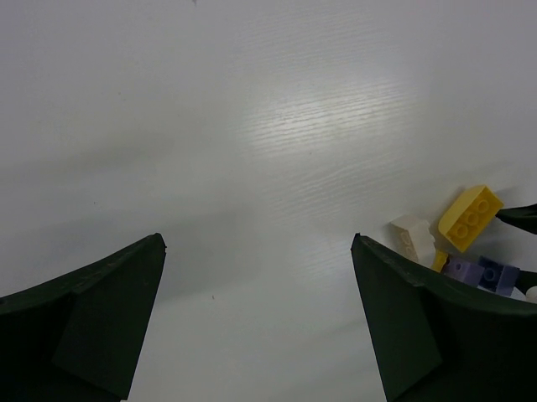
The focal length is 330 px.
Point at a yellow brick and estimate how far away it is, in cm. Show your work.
Location: (472, 211)
Edge pixels: (448, 239), (490, 191)
Span in pixels = sqrt((490 - 448)**2 + (239 - 191)**2) = 64 px
Real span ~ 6.3 cm
Depth = focal length * real span / span in pixels = 330 * 6.3 / 64 = 32.5 cm
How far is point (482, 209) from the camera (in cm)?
32.1
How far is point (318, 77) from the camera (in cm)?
29.2
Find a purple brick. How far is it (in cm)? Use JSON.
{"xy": [457, 268], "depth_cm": 32.6}
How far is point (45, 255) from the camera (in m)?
0.274
